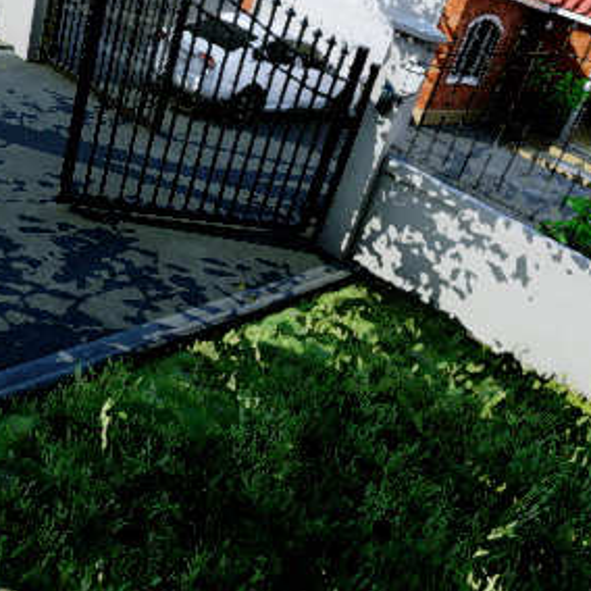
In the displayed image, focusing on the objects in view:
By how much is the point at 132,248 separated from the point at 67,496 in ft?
9.37

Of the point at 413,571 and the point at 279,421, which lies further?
the point at 279,421

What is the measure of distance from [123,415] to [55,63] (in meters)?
7.31

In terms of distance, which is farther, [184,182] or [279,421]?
[184,182]

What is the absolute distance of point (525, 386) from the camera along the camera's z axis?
595 centimetres

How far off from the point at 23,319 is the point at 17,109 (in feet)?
14.5

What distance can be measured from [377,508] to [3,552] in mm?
2051

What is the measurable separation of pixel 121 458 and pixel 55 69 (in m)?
7.97

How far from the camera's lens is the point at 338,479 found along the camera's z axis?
4326 mm

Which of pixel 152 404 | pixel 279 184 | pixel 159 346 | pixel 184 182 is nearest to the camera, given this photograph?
pixel 152 404

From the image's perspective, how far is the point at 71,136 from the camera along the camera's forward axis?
5972mm

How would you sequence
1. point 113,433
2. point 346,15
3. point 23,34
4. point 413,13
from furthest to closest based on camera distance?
point 346,15, point 413,13, point 23,34, point 113,433

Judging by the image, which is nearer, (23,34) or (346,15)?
(23,34)

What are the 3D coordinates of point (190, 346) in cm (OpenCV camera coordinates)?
(-81, 37, 526)

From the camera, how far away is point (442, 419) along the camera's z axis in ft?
18.0

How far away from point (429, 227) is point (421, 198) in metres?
0.31

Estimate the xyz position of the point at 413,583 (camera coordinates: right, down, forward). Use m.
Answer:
(0.63, 1.52, 3.74)

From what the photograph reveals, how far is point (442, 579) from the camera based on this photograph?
12.5ft

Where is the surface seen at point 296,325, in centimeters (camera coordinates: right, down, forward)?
(2, 24, 599)

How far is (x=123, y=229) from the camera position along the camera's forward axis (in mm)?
6417

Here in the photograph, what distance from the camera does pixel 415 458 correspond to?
4.81 metres

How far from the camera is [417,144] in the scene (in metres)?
13.0

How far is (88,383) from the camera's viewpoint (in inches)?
171
